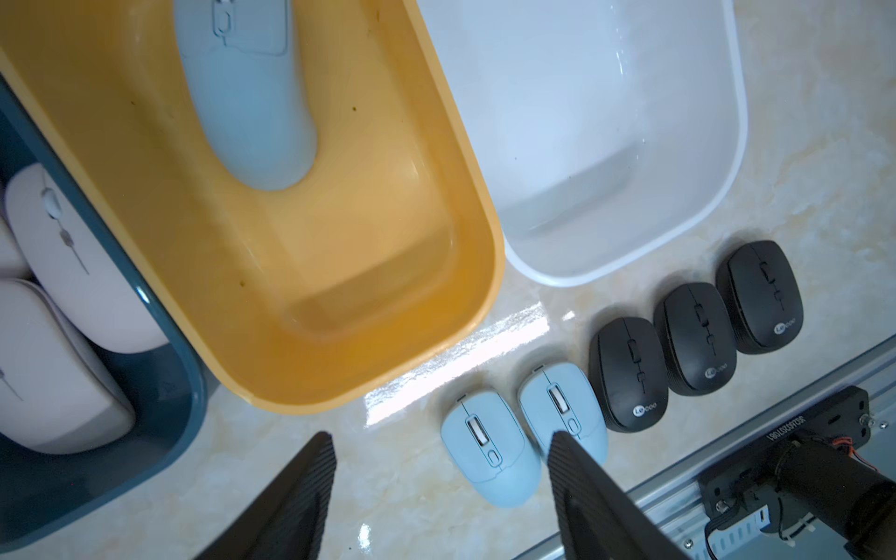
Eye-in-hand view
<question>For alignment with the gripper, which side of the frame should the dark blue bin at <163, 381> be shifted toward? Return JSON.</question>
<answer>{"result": "right"}</answer>
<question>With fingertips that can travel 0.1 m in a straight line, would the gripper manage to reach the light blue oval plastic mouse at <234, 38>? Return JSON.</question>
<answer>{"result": false}</answer>
